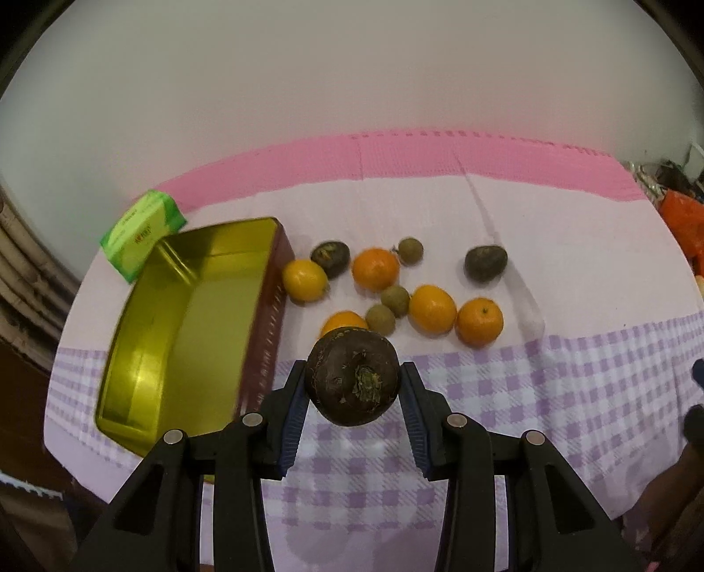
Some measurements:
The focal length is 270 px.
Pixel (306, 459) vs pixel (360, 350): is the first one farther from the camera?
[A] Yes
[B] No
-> A
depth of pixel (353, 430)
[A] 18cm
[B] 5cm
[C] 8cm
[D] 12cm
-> A
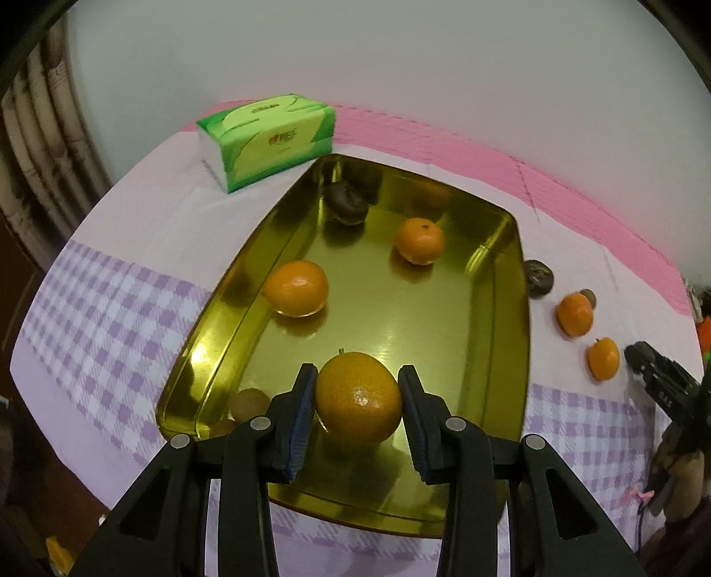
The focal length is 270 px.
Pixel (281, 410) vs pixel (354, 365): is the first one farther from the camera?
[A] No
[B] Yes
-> A
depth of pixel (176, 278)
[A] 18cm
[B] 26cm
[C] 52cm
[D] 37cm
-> A
